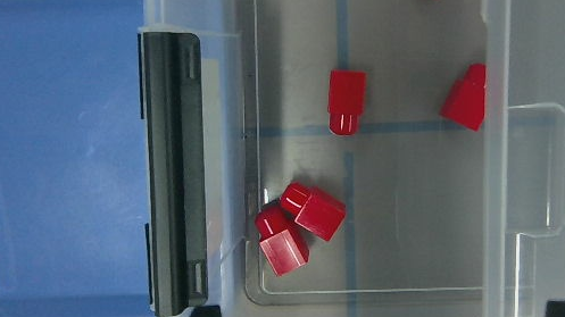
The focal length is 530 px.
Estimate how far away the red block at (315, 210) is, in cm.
48.1
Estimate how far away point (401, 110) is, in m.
0.496
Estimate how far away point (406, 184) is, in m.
0.504
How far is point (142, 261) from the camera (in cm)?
51.1
